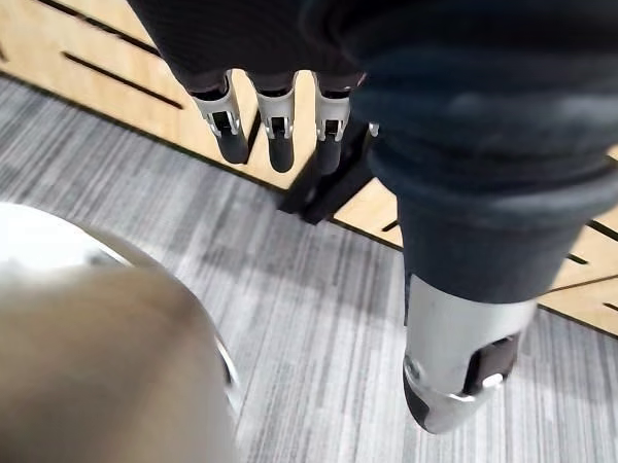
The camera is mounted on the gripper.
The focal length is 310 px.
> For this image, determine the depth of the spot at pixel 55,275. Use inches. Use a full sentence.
In this image, the depth of the spot at pixel 55,275 is roughly 6.7 in.
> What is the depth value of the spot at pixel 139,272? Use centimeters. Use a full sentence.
The range from the camera to the spot at pixel 139,272 is 19.5 cm.
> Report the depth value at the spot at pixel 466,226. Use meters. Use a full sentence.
From the lens, the spot at pixel 466,226 is about 0.063 m away.
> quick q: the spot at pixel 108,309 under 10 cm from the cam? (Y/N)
N.
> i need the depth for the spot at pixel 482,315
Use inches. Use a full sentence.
Along the camera's viewing axis, the spot at pixel 482,315 is 2.9 in out.
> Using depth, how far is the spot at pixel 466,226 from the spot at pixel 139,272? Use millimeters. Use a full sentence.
A straight line from the spot at pixel 466,226 to the spot at pixel 139,272 would be 193 mm long.
